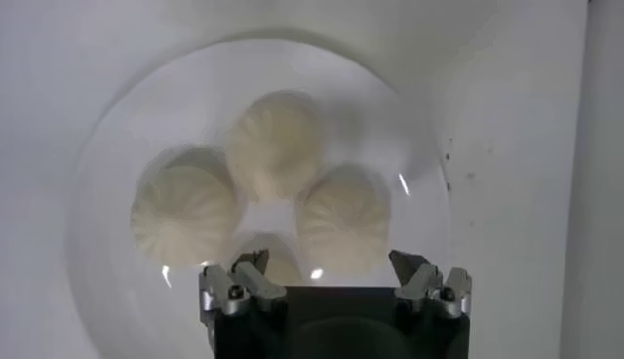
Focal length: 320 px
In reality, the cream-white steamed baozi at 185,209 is 0.076 m wide.
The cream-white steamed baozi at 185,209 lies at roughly 0.247 m from the camera.
